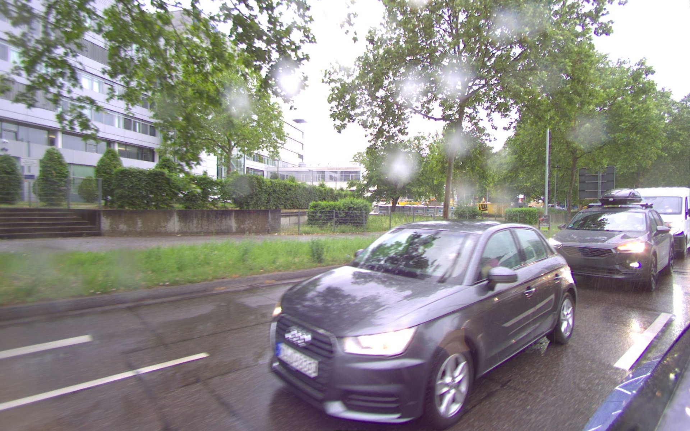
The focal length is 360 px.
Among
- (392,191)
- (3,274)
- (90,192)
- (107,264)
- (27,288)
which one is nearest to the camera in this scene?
(27,288)

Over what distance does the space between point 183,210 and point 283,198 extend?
8004 mm

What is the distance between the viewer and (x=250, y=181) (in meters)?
19.4

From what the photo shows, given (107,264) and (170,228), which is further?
(170,228)

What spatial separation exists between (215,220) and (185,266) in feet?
33.5

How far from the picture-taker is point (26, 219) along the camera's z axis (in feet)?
45.5

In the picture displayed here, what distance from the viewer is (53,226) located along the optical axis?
551 inches

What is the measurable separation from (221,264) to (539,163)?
2485 cm

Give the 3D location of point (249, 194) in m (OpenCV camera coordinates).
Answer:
(-4.95, -0.90, 19.54)

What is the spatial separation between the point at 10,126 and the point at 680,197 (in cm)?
5323

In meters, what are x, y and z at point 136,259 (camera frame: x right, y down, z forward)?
(-4.90, 1.11, 8.58)

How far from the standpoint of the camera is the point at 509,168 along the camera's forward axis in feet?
90.3

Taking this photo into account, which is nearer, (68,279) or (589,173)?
(68,279)

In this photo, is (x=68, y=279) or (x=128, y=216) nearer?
(x=68, y=279)

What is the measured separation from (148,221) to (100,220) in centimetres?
178

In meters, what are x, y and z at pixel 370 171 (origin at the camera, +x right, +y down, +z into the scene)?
(3.16, -3.95, 37.10)

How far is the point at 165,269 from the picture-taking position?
305 inches

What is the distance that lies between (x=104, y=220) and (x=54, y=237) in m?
1.81

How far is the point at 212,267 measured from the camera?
8.32 metres

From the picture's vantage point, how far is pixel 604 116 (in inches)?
895

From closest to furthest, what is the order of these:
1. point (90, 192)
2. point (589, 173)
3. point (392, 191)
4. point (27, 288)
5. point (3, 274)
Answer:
point (27, 288) < point (3, 274) < point (90, 192) < point (589, 173) < point (392, 191)

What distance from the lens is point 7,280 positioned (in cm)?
641

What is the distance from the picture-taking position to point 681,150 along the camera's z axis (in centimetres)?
3575
